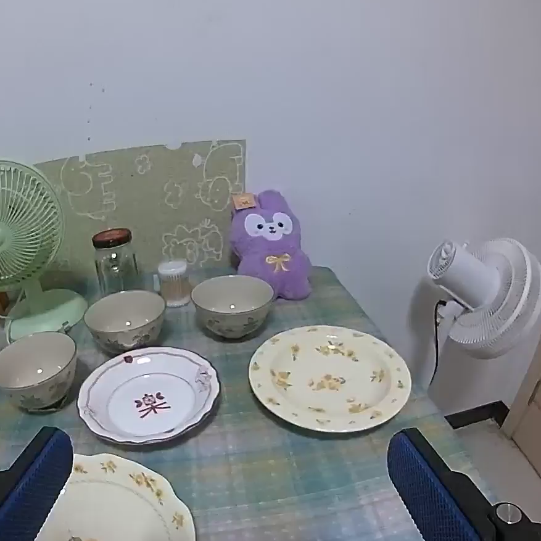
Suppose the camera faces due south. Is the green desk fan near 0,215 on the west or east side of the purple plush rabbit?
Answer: east
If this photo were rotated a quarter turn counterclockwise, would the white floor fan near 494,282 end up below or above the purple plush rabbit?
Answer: above
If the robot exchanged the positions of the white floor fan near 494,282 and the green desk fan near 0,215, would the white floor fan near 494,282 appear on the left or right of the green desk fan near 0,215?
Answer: left
